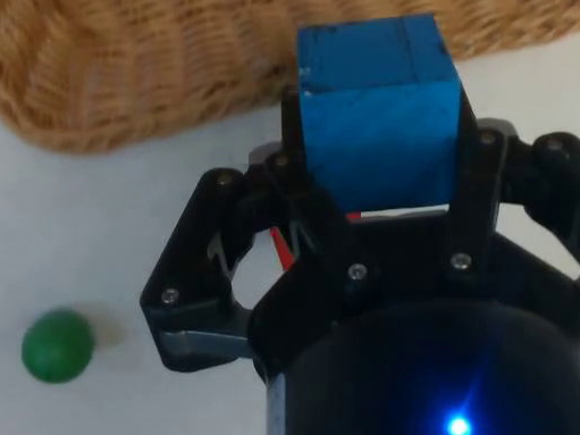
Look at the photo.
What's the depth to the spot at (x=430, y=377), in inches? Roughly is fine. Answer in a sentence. The camera sees the spot at (x=430, y=377) at a depth of 4 in.
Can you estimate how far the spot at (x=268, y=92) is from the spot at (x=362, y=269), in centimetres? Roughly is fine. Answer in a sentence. The spot at (x=362, y=269) and the spot at (x=268, y=92) sit about 19 cm from each other.
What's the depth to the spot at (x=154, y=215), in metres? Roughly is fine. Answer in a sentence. The spot at (x=154, y=215) has a depth from the camera of 0.42 m.
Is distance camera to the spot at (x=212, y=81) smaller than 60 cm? yes
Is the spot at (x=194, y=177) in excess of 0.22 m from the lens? yes
